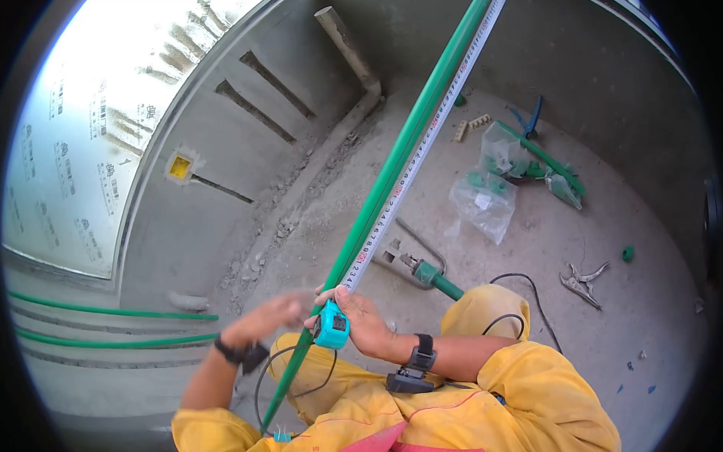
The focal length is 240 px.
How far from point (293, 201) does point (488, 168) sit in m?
0.829

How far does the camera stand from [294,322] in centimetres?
41.9

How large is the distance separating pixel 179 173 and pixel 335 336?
0.885 metres

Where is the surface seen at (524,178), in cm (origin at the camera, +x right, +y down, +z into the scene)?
(52.8, -15.9, 62.0)

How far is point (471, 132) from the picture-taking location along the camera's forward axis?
0.751 m

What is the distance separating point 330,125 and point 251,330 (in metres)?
1.032

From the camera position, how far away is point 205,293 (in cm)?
108.5

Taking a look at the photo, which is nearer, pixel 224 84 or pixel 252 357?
pixel 252 357

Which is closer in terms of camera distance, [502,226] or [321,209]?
[502,226]

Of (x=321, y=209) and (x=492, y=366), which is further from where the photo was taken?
(x=321, y=209)

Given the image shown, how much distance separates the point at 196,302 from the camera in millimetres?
987

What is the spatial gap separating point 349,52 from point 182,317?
155.7 centimetres

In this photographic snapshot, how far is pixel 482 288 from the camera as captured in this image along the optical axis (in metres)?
0.387

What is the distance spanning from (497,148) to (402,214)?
1.257 ft

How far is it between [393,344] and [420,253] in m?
0.466

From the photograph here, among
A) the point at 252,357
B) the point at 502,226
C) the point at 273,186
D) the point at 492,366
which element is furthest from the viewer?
the point at 273,186

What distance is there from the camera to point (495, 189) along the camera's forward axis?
61.9 cm

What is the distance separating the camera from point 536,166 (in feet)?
1.965

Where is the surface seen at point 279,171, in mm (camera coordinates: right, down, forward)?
(-405, -273, 1097)

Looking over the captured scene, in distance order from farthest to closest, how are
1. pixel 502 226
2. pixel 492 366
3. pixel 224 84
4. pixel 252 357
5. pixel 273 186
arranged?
pixel 273 186, pixel 224 84, pixel 502 226, pixel 252 357, pixel 492 366

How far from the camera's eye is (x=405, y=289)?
73.0 cm

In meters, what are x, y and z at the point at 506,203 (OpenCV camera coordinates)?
(0.419, -0.067, 0.587)

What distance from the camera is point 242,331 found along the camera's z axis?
318mm
